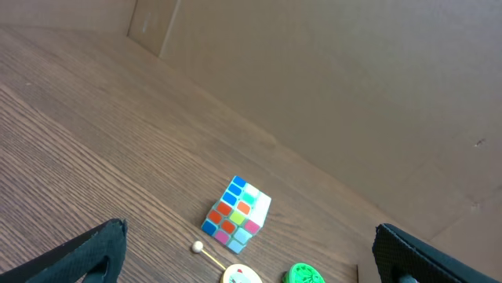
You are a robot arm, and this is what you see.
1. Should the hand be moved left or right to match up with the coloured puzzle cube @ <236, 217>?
Left
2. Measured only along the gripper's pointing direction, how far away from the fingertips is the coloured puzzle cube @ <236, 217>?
5.8 inches
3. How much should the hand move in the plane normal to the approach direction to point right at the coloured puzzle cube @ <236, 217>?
Left by 0.7 inches, then down by 5.0 inches
